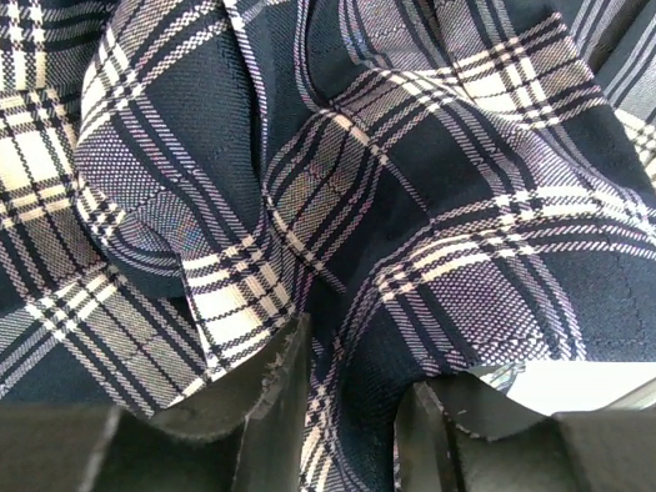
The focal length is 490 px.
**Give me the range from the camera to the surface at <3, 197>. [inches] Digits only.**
6.1

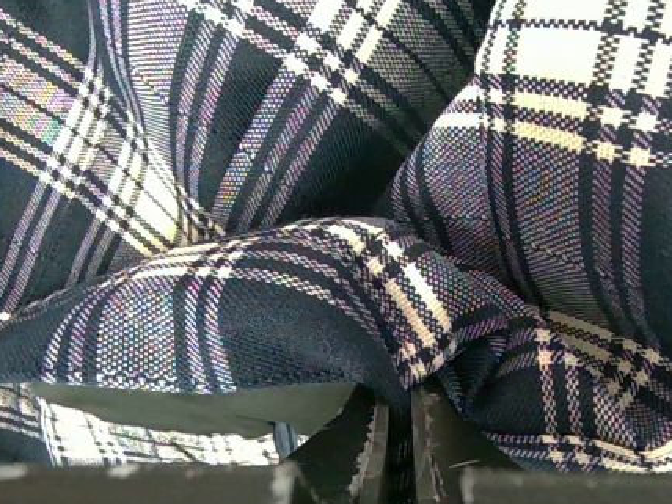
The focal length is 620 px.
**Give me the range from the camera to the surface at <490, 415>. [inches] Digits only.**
5.6

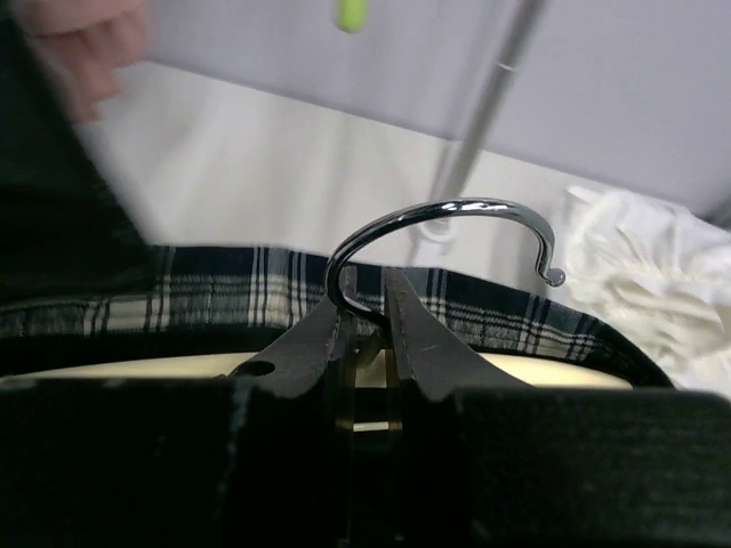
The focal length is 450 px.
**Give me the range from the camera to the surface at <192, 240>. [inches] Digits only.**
20.6

